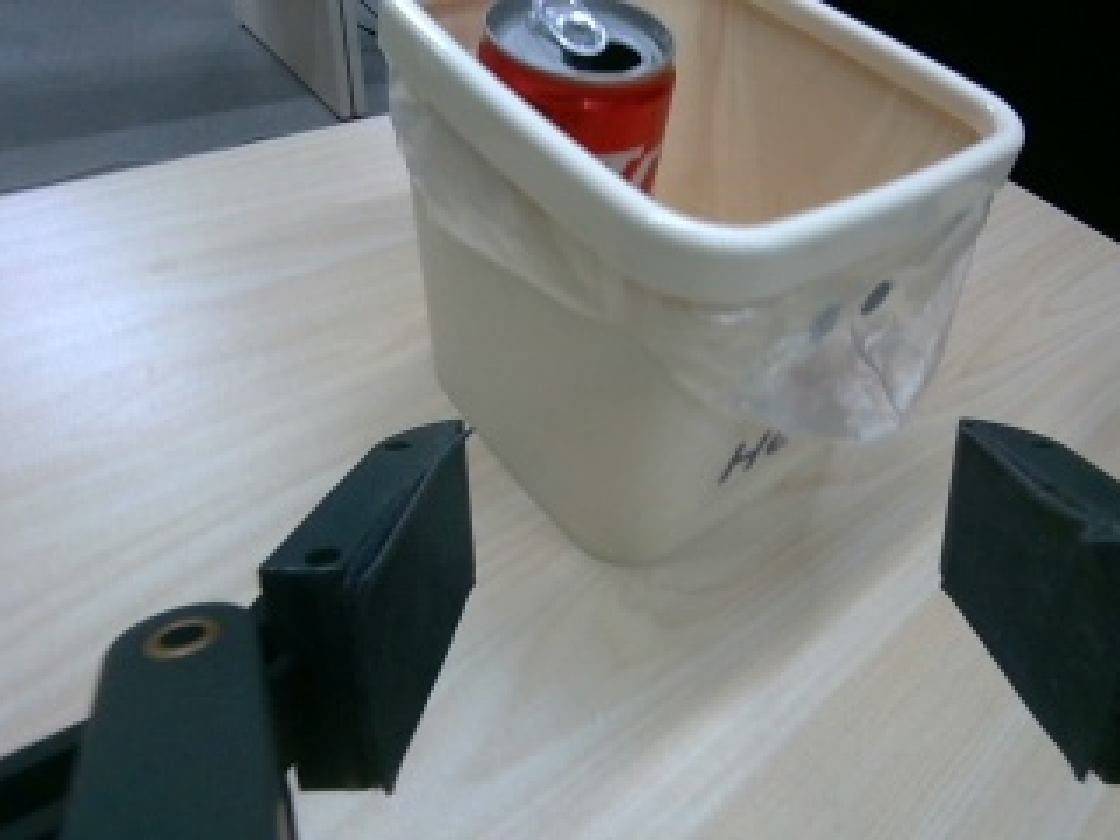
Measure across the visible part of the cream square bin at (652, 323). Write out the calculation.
True span ≈ 18.6 cm
Edge pixels: (425, 281), (960, 281)
Span in pixels = 960 − 425 = 535 px
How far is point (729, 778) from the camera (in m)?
0.234
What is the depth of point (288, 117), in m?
1.590
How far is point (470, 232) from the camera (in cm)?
21.6
